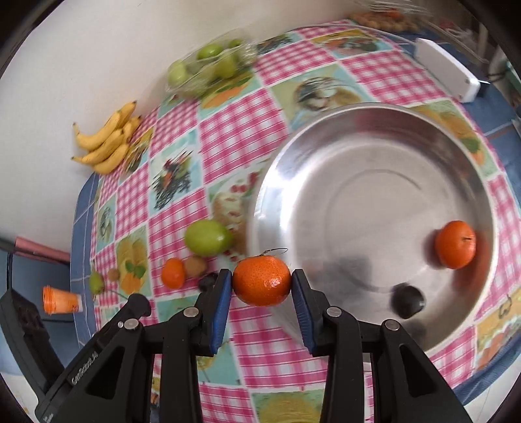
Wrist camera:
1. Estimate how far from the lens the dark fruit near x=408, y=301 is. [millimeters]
Estimated at 118 mm.
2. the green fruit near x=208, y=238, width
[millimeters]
Something like 47 mm.
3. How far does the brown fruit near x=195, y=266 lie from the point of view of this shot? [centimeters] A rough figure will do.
Roughly 21 cm from the viewpoint.
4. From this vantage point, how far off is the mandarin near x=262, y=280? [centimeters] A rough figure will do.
Looks like 11 cm.
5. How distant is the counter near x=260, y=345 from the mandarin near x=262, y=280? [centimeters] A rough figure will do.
I'd say 11 cm.
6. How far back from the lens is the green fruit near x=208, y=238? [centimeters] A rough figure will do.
Depth: 19 cm.
